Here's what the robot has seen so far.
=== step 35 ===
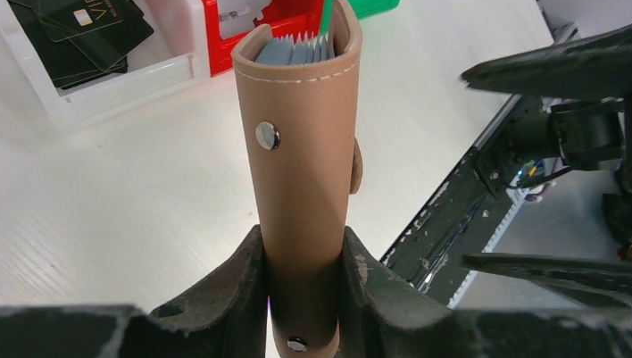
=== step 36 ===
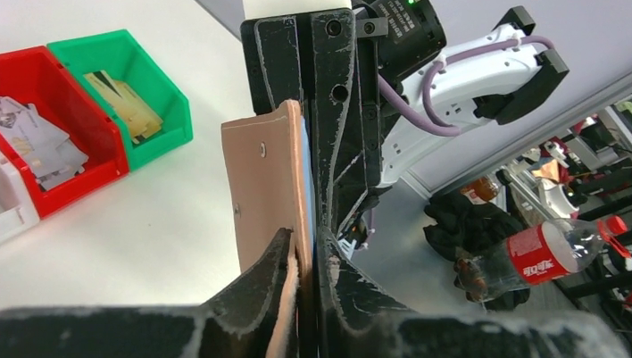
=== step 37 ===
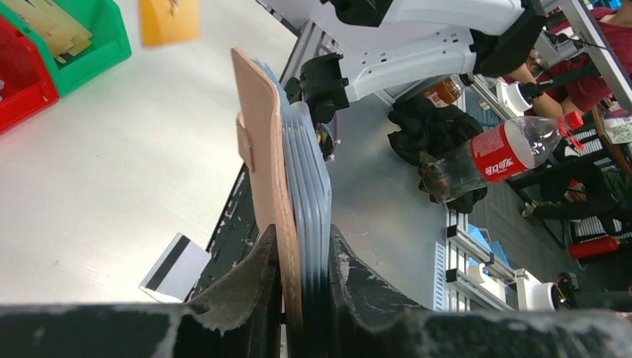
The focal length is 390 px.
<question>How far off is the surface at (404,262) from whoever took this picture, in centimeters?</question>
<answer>76</answer>
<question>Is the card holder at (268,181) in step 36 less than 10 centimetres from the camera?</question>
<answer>No</answer>
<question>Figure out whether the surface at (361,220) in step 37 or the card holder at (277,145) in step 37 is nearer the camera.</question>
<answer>card holder at (277,145) in step 37</answer>
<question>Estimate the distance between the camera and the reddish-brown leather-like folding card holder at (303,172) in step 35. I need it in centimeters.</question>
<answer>9</answer>
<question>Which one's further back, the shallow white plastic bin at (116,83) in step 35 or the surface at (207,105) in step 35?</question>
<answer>surface at (207,105) in step 35</answer>
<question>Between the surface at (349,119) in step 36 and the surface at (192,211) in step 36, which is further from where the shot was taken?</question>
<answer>surface at (192,211) in step 36</answer>
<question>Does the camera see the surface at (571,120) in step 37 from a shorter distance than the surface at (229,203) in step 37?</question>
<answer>No</answer>
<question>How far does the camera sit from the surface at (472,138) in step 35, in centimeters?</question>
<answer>54</answer>
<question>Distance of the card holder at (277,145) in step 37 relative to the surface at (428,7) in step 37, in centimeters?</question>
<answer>41</answer>
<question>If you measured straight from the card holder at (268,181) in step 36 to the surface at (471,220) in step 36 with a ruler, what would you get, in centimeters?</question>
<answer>85</answer>
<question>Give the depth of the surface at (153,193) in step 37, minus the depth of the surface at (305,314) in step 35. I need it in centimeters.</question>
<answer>38</answer>
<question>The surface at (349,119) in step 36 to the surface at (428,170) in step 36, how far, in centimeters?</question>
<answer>80</answer>
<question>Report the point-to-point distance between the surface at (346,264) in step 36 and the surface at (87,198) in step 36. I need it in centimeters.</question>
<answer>49</answer>
